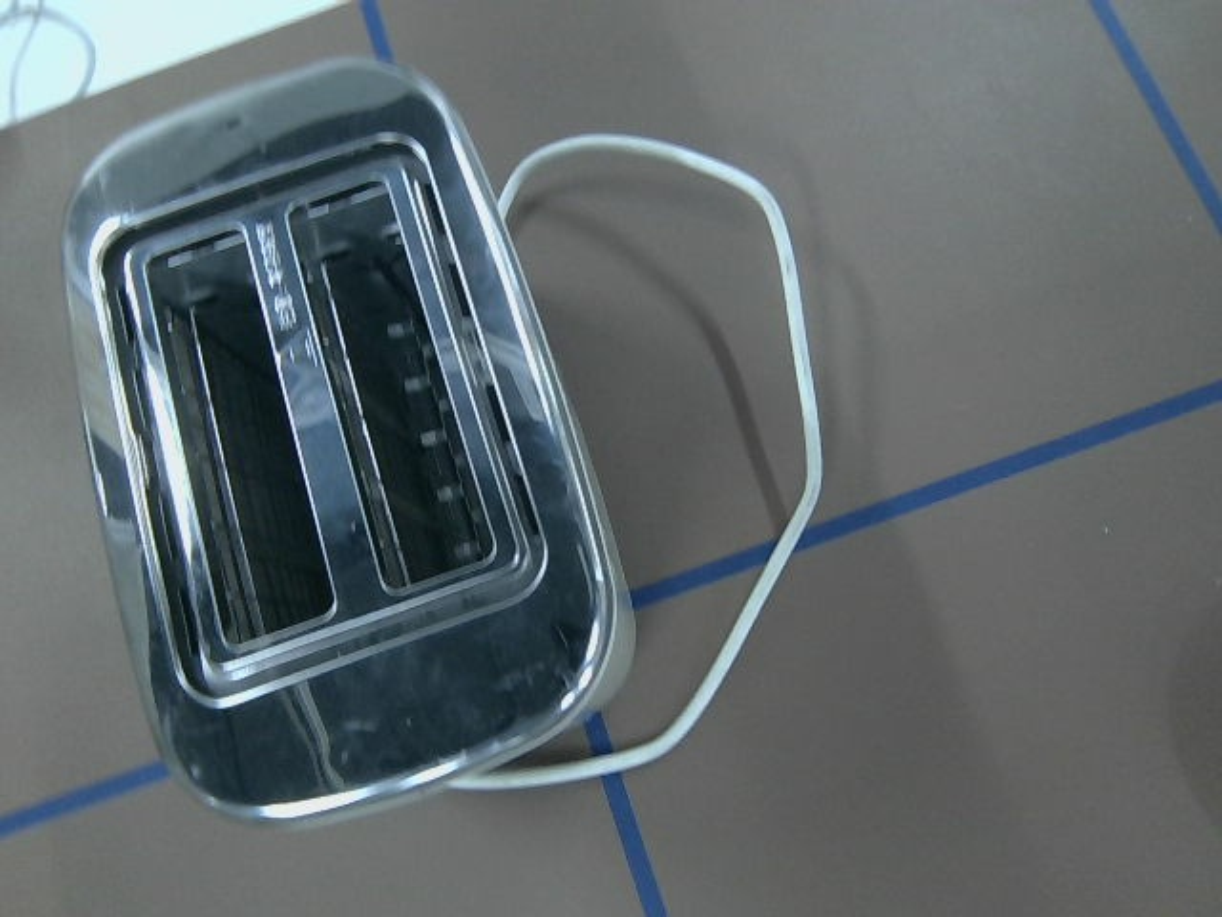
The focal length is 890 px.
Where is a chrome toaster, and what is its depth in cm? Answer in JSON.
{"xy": [327, 440], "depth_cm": 29.5}
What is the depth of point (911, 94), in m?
0.511
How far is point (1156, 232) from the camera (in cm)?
47.9
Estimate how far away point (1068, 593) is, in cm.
44.1
